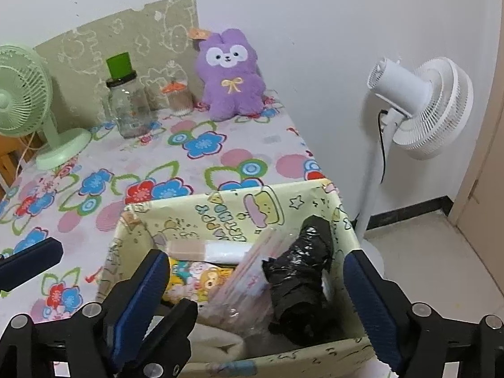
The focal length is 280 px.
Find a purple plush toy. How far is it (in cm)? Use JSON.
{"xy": [226, 64], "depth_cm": 54.7}
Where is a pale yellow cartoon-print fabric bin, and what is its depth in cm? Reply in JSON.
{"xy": [239, 215], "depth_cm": 25.2}
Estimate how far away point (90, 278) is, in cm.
29.1
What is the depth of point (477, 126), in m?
0.873
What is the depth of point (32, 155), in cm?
64.5
